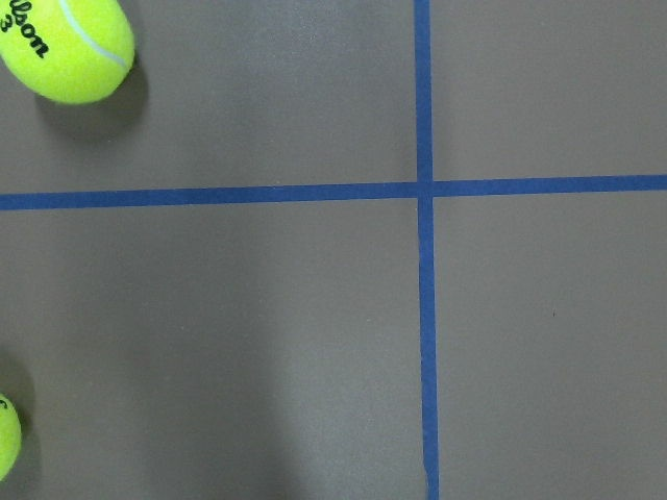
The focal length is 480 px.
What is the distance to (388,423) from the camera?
315mm

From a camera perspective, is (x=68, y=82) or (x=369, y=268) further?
(x=369, y=268)

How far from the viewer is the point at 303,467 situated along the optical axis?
0.314m

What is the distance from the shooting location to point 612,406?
1.050ft

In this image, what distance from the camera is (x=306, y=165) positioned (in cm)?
30.5

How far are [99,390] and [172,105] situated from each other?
0.611 feet

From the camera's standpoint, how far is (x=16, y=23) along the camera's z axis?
23.3 cm

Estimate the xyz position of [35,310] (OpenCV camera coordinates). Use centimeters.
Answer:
(-18.8, 4.0, 30.2)

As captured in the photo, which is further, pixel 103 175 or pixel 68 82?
pixel 103 175

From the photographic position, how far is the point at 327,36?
30.2 cm

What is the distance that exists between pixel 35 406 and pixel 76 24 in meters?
0.231

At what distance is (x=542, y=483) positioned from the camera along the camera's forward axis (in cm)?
32.0

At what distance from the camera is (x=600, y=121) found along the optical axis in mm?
311

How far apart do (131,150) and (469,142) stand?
0.701 ft

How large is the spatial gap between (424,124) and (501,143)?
51 millimetres

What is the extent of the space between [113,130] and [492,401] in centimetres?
29.9

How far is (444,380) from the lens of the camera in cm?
31.5

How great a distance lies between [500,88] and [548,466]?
251mm

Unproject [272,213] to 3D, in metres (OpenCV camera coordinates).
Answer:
(-0.039, -0.022, 0.306)

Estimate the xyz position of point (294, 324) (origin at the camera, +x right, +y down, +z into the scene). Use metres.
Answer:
(-0.025, 0.049, 0.309)

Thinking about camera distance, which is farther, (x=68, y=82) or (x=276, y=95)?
(x=276, y=95)
